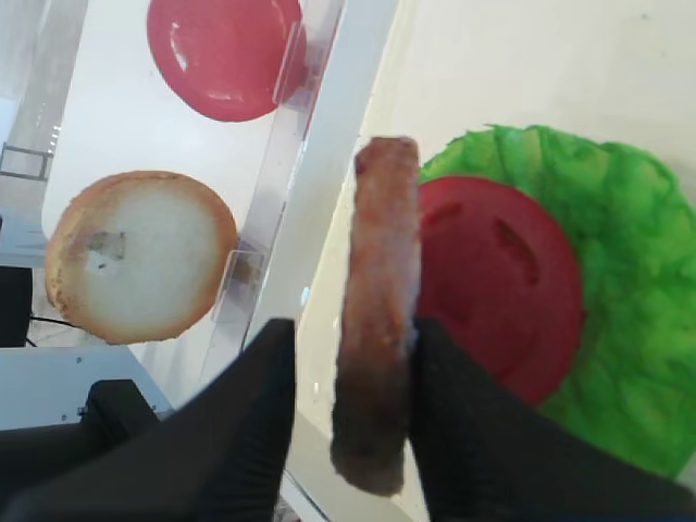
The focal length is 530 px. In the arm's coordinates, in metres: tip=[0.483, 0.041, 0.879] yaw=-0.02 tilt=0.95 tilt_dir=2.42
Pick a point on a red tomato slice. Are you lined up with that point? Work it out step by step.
Red tomato slice: at (219, 49)
Spot straight below the gripper: (485, 350)
Error right in the picture: about -0.122 m
Error up in the picture: about 0.138 m
Picture right, in the arm's axes = (cos(yaw), sin(yaw)) = (cos(-0.02), sin(-0.02)) = (1.000, -0.020)
Picture up, in the arm's axes = (-sin(yaw), cos(yaw)) = (0.020, 1.000)
Move = error right * picture right + error up * picture up = -0.122 * (1.000, -0.020) + 0.138 * (0.020, 1.000) = (-0.119, 0.140) m
Target = tip + move = (0.483, 0.041) + (-0.119, 0.140) = (0.364, 0.181) m
Distance to move = sqrt((-0.119)^2 + 0.140^2) = 0.184 m
Lined up (within 0.02 m)? 0.184 >= 0.02, so no
